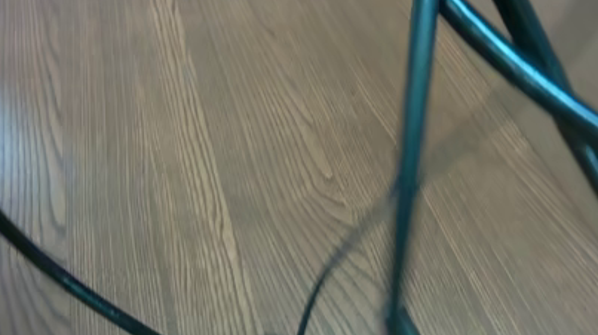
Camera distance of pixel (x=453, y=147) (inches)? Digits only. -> 22.9
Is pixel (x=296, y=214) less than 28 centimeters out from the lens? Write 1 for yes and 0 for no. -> 0
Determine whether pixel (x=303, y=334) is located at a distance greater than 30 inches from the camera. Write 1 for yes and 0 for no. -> 0
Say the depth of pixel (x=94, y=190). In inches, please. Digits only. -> 20.6
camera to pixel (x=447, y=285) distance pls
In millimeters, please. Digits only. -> 468
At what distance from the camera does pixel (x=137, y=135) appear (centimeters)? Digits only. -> 57.3
